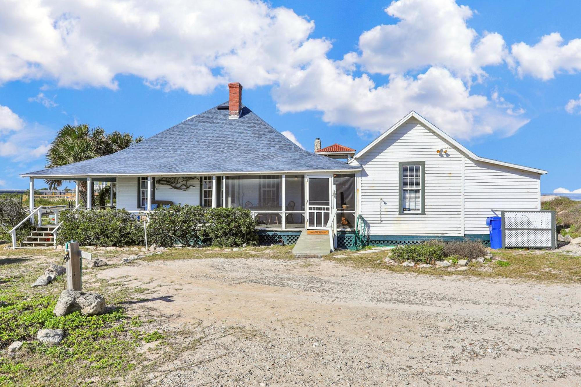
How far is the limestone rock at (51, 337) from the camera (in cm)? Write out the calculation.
Edge pixels: (36, 335), (63, 336)
Actual size ≈ 36.8 cm
Size in the image = √((63 − 36)² + (336 − 335)²) = 27 px
Focal length ≈ 370 px
Distance = focal length × actual size ÷ size in the image = 370 × 36.8 ÷ 27 = 504.3 cm
